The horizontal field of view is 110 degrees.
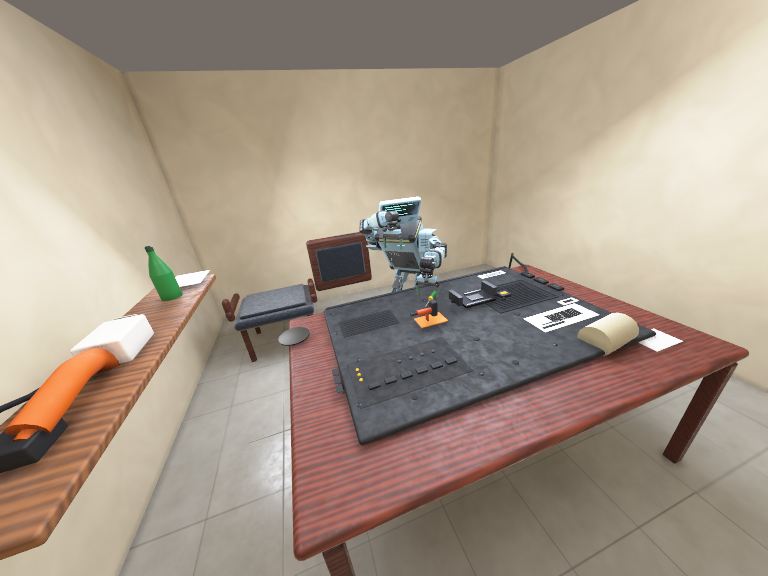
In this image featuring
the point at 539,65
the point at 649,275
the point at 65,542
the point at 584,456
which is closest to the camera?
the point at 65,542

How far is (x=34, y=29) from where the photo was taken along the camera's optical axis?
1.508 m

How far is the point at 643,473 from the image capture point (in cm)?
146.0

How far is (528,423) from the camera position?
0.984m

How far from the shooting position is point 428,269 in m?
1.596

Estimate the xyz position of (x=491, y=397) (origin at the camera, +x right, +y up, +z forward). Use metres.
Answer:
(0.438, -0.446, 1.102)

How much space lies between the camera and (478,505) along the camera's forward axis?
139.7 cm

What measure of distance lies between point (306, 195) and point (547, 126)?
9.011 feet

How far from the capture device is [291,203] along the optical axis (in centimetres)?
314.8

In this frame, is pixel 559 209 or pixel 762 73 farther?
pixel 559 209

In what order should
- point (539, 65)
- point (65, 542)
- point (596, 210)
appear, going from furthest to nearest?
point (539, 65)
point (596, 210)
point (65, 542)

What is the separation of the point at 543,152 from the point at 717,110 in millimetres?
1347

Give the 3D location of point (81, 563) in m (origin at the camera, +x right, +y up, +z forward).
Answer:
(-1.259, -1.147, 1.127)

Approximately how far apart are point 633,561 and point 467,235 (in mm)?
3525

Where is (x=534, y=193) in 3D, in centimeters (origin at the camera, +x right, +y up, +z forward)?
(179.6, 112.8, 323.0)

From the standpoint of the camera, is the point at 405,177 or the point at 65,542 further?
the point at 405,177

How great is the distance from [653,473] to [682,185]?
1.989 m

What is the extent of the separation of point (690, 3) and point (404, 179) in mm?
2476

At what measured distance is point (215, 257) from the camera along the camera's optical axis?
3.107 meters

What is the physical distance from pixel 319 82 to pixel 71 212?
240.3 cm

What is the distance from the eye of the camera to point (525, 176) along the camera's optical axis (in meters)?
3.299

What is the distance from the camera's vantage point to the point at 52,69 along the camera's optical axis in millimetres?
1573

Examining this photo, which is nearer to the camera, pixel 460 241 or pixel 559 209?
pixel 559 209
